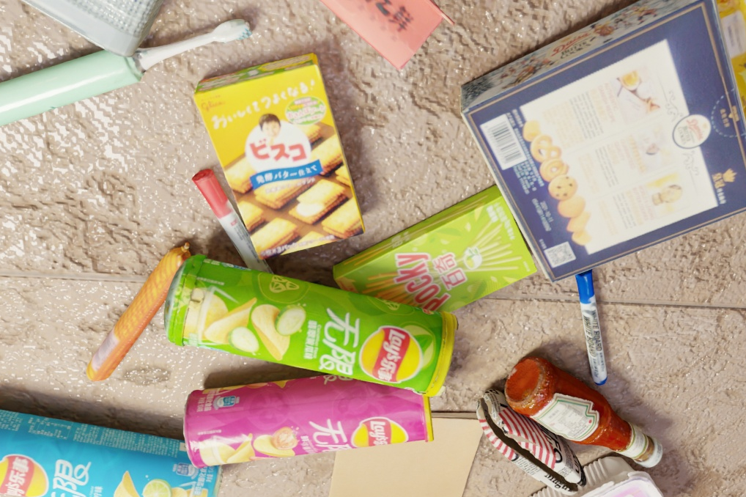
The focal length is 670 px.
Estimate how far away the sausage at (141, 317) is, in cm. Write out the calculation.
Opposite edges: (188, 243), (91, 380)
True size across the line of sight ≈ 13.9 cm
Apparent size = √((188 − 91)² + (380 − 243)²) = 168 px
Depth = focal length × true size / apparent size = 670 × 13.9 / 168 = 55.4 cm
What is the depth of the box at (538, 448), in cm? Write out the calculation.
Opposite edges: (478, 402), (585, 484)
True size across the line of sight ≈ 13.9 cm
Apparent size = √((585 − 478)² + (484 − 402)²) = 135 px
Depth = focal length × true size / apparent size = 670 × 13.9 / 135 = 69.0 cm
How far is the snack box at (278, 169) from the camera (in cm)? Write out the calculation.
Opposite edges: (252, 66), (304, 250)
True size across the line of sight ≈ 14.1 cm
Apparent size = √((304 − 252)² + (250 − 66)²) = 191 px
Depth = focal length × true size / apparent size = 670 × 14.1 / 191 = 49.5 cm
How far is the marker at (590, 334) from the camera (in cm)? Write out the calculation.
Opposite edges: (583, 272), (600, 385)
True size across the line of sight ≈ 11.1 cm
Apparent size = √((600 − 583)² + (385 − 272)²) = 114 px
Depth = focal length × true size / apparent size = 670 × 11.1 / 114 = 65.2 cm
